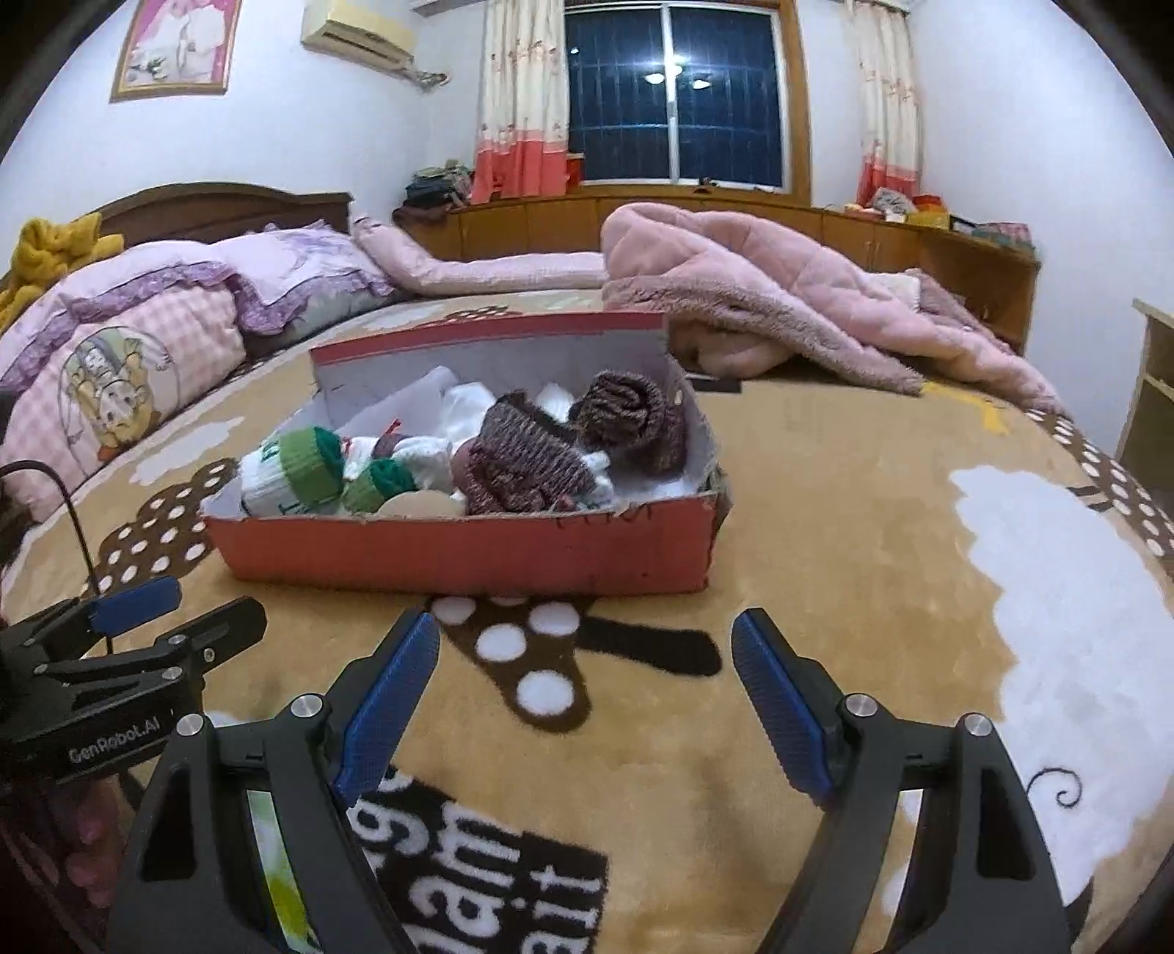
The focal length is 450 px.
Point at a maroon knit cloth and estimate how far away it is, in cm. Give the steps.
Pixel: (621, 415)
Edge pixels: (620, 454), (649, 378)
Apparent size = √((649 - 620)² + (454 - 378)²) = 81 px
Real size ≈ 4.5 cm
Depth = focal length × real size / apparent size = 450 × 4.5 / 81 = 25.0 cm
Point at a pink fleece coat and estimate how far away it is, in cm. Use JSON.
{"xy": [650, 240], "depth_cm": 44.9}
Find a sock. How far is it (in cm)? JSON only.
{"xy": [295, 472], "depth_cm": 18.7}
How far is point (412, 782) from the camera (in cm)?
12.4
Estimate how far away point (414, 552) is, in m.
0.184
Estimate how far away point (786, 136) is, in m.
1.866
